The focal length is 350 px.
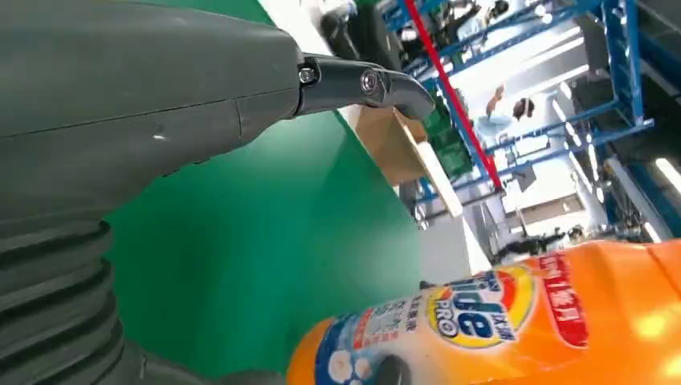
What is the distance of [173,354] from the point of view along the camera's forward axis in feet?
1.101

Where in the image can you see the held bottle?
(499, 330)

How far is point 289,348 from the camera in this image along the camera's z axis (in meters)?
0.469

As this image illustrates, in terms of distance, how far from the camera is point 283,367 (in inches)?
17.61

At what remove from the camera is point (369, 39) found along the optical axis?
1.082 m

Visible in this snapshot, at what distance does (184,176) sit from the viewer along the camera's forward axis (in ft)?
1.361
